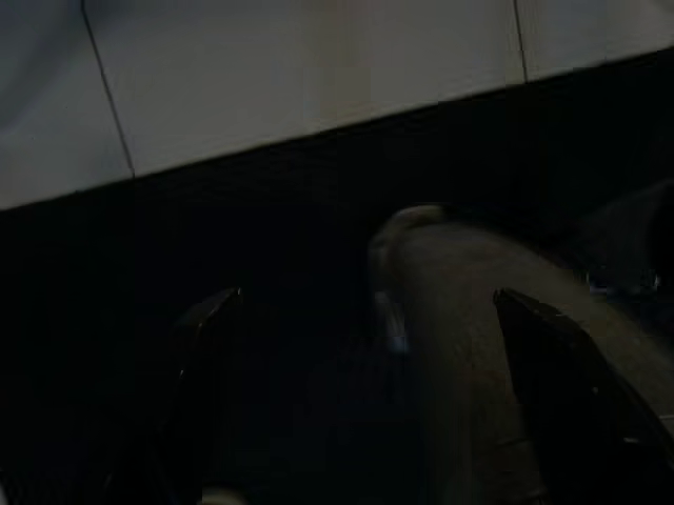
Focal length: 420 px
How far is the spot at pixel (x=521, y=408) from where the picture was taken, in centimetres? about 9.5 cm
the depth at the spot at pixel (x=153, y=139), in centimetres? about 60.7 cm
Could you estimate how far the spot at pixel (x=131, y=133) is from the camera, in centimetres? about 60.8 cm
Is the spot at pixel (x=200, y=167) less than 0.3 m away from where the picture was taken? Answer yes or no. no
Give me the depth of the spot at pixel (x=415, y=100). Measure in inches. about 22.7 in
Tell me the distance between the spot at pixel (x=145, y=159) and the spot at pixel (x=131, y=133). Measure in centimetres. about 4.5 cm
